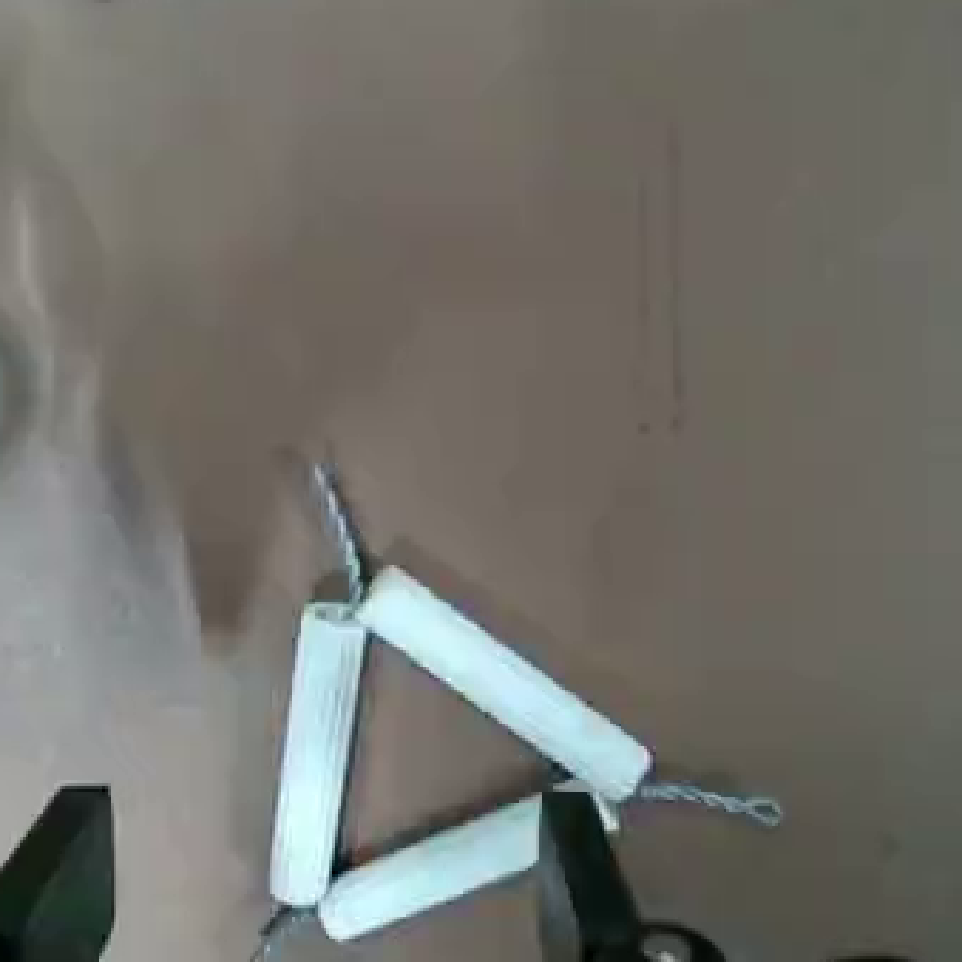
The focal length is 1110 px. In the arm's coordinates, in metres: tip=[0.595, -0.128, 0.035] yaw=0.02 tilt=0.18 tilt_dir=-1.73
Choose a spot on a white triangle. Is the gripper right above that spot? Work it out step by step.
White triangle: pixel (500, 685)
Going straight down, the gripper lands at: (349, 716)
Error right in the picture ≈ 0.025 m
Error up in the picture ≈ 0.006 m
Picture right, in the arm's axes = (cos(yaw), sin(yaw)) = (cos(0.02), sin(0.02)) = (1.000, 0.020)
Picture up, in the arm's axes = (-sin(yaw), cos(yaw)) = (-0.020, 1.000)
Move = error right · picture right + error up · picture up = 0.025 · (1.000, 0.020) + 0.006 · (-0.020, 1.000) = (0.025, 0.007) m
Goal = tip + move = (0.595, -0.128) + (0.025, 0.007) = (0.620, -0.121) m
Length of the move = √(0.025² + 0.007²) = 0.026 m
Lined up (within 0.02 m)? 0.026 ≥ 0.02, so no
